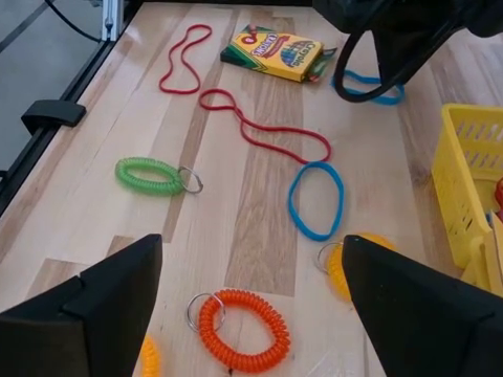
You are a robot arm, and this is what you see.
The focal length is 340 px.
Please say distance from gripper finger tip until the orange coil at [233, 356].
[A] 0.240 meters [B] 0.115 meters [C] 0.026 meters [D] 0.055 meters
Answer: [B]
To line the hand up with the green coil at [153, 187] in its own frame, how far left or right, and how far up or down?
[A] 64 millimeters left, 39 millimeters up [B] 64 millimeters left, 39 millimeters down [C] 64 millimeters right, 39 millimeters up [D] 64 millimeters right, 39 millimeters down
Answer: [B]
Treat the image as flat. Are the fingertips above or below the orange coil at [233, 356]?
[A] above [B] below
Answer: [A]
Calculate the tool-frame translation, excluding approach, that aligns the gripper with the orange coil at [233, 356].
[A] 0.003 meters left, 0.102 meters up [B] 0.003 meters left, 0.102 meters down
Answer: [B]
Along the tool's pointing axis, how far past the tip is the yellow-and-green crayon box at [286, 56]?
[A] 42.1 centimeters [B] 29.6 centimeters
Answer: [B]
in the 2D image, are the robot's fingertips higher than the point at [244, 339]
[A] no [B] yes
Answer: [B]
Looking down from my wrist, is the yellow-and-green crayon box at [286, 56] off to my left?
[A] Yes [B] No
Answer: [B]
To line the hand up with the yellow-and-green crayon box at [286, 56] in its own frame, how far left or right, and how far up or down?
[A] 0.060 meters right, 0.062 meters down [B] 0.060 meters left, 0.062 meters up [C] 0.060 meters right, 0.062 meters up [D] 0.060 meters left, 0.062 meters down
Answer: [C]
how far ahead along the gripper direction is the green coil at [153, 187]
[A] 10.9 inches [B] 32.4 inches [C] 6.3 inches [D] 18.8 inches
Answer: [C]
